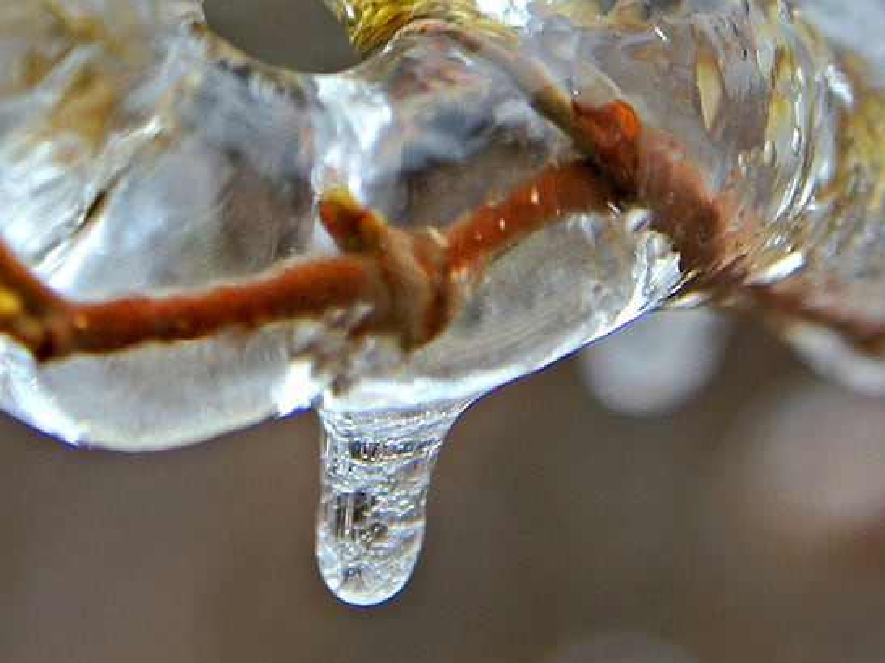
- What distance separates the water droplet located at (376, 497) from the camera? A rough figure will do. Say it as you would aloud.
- One hundred forty-two millimetres.
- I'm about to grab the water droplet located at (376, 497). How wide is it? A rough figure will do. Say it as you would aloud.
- Six millimetres.
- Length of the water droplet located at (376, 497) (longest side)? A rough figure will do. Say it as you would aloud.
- Twelve millimetres.
